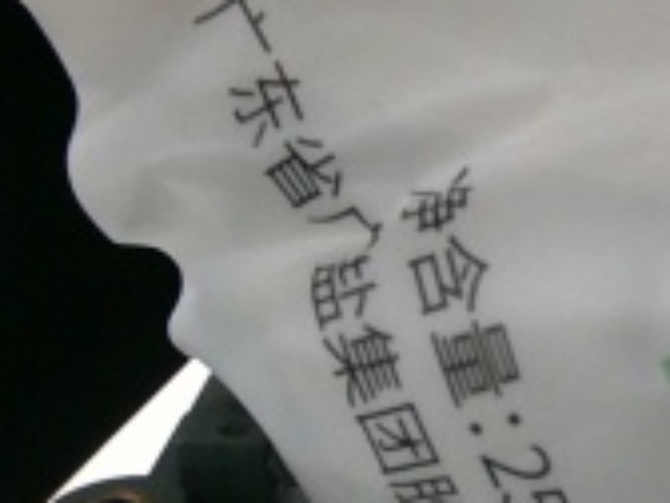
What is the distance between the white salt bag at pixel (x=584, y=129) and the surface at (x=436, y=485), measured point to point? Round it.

Around 3cm, point to point.

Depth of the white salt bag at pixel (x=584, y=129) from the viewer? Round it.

I'd estimate 6cm.

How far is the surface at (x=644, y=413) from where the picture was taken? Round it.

6cm from the camera.

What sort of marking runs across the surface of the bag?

Printed Chinese characters

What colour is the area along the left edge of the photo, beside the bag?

The area along the left edge is black.

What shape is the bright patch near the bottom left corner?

Roughly triangular

